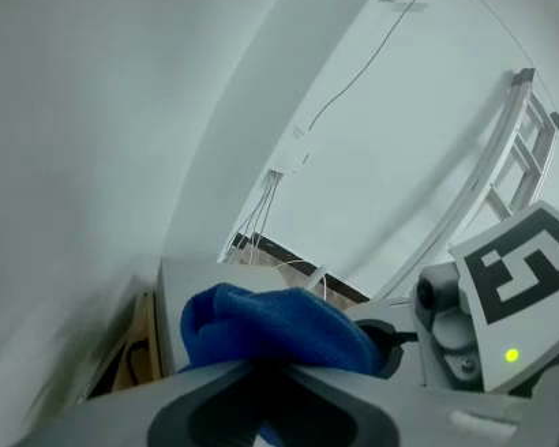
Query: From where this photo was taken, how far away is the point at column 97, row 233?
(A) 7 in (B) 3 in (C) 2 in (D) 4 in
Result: (A)
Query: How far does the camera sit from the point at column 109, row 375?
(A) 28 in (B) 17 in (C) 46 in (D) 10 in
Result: (D)
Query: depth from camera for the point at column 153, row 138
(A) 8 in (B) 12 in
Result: (A)
